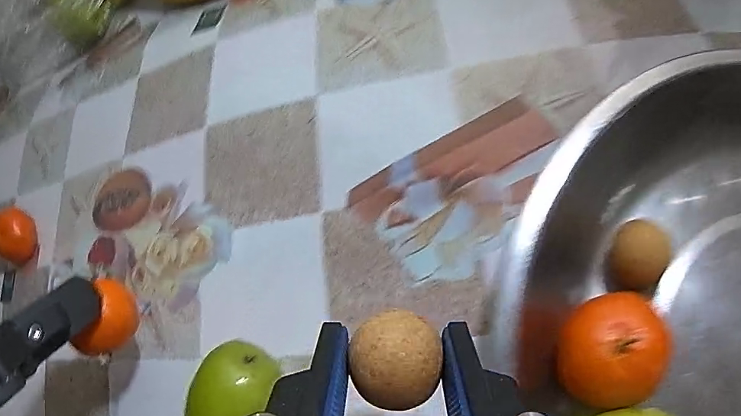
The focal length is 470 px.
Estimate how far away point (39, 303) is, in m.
0.129
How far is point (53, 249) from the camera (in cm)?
25.2
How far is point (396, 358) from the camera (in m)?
0.117
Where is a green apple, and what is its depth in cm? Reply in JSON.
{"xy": [231, 385], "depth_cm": 15.8}
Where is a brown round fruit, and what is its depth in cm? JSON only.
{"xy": [397, 347], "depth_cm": 11.8}
